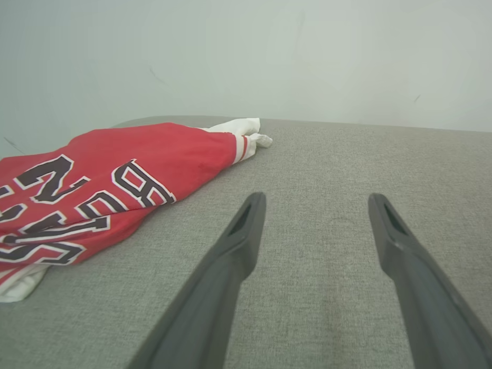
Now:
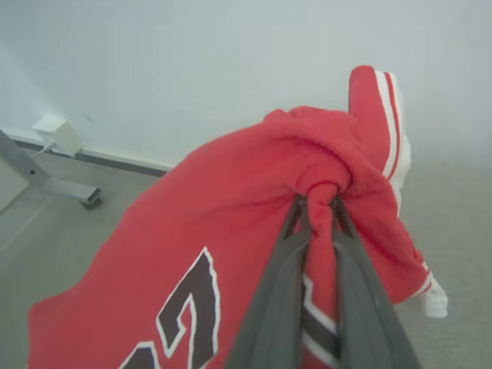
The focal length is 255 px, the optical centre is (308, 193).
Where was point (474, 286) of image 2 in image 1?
[297, 150]
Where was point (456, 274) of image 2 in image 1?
[288, 147]
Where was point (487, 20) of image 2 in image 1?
[320, 41]
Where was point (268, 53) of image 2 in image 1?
[187, 74]
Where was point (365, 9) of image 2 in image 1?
[246, 40]
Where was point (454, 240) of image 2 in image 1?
[292, 137]
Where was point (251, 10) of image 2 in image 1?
[171, 45]
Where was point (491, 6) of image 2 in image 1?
[320, 32]
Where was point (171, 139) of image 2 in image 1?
hidden
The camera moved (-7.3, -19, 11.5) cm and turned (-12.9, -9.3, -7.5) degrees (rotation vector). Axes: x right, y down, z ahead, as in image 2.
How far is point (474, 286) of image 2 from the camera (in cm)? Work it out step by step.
In image 1: (297, 150)
Lens distortion: small
Corrected for the turn = (297, 150) rotated by (12.9, 9.3, 7.5) degrees = (349, 89)
Disparity in y = 89 - 286 = -197 px
Pixels from centre = 89 - 193 = -104 px
Depth = (focal length × move down - pixels from centre × move ahead) / disparity = (255 × (-19) - (-104) × 11.5) / (-197) = (-4845 - (-1196)) / (-197) = -3649 / (-197) = 18.5 cm
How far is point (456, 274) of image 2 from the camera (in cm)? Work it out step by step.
In image 1: (288, 147)
Lens distortion: small
Corrected for the turn = (288, 147) rotated by (12.9, 9.3, 7.5) degrees = (340, 84)
Disparity in y = 84 - 274 = -190 px
Pixels from centre = 84 - 193 = -109 px
Depth = (focal length × move down - pixels from centre × move ahead) / disparity = (255 × (-19) - (-109) × 11.5) / (-190) = (-4845 - (-1253.5)) / (-190) = -3591.5 / (-190) = 18.9 cm
